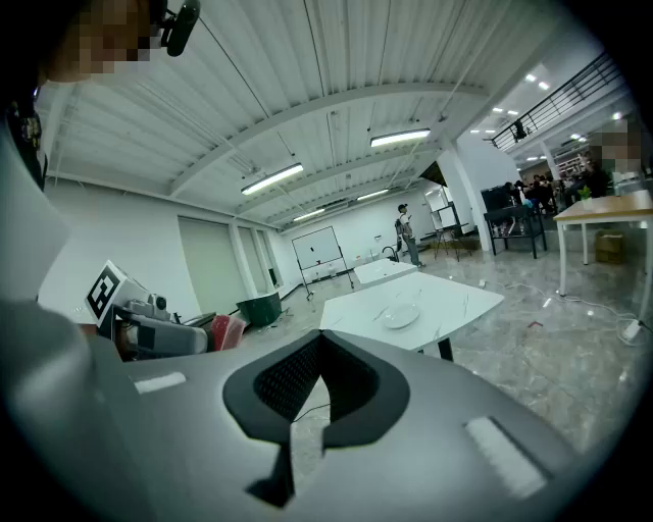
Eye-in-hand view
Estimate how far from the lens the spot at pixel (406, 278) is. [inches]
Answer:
~38.3 in
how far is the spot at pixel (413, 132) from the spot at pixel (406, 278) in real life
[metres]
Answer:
~2.786 m
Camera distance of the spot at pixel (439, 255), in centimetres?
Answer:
~396.5 cm
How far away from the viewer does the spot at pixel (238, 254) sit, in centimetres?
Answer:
~378.2 cm
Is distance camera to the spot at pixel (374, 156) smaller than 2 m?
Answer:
No
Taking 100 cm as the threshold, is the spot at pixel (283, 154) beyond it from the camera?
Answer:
Yes
